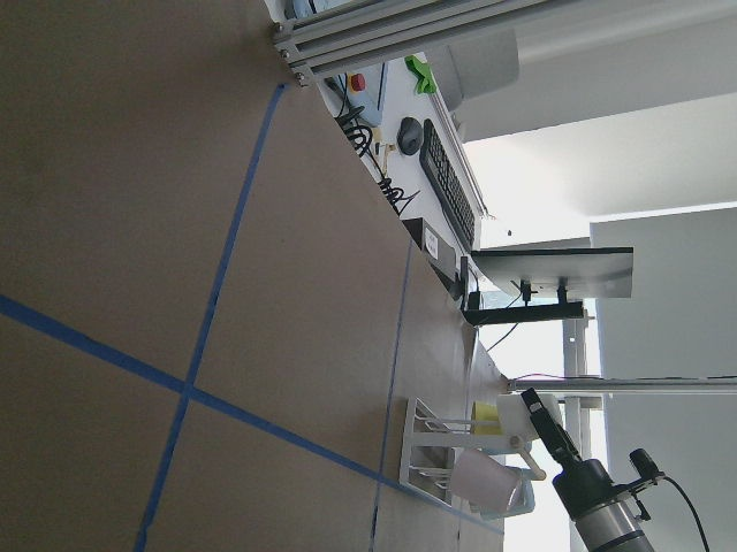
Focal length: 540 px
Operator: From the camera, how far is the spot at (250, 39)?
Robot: 21.5 in
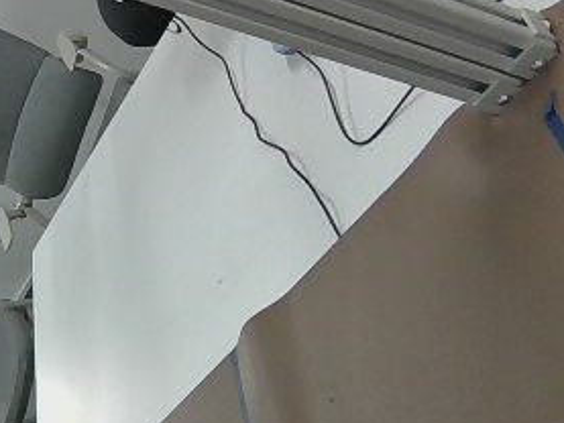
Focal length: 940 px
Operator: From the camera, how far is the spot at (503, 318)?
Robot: 24.7 in
